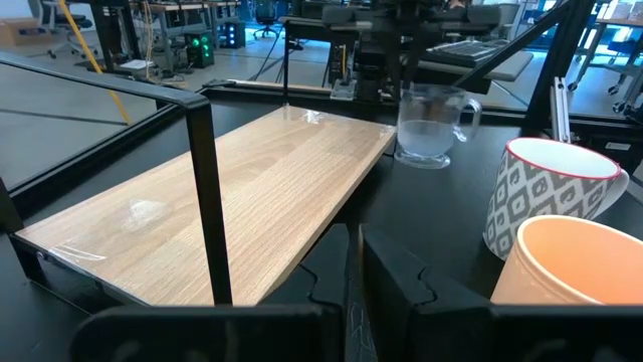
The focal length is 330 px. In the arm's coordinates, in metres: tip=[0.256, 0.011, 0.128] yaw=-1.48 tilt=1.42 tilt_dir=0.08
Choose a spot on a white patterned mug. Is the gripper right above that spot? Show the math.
White patterned mug: at (559, 179)
Where the gripper would land: below the image
Offset right in the image ≈ 0.173 m
Offset up in the image ≈ 0.134 m
Image right, in the arm's axes = (cos(yaw), sin(yaw)) = (cos(-1.48), sin(-1.48)) = (0.091, -0.996)
Image up, in the arm's axes = (-sin(yaw), cos(yaw)) = (0.996, 0.091)
Move = offset right · image right + offset up · image up = 0.173 · (0.091, -0.996) + 0.134 · (0.996, 0.091) = (0.149, -0.160) m
Goal = tip + move = (0.256, 0.011) + (0.149, -0.160) = (0.405, -0.149) m
Length of the move = √(0.149² + (-0.160)²) = 0.219 m
Lined up (within 0.02 m)? 0.219 ≥ 0.02, so no
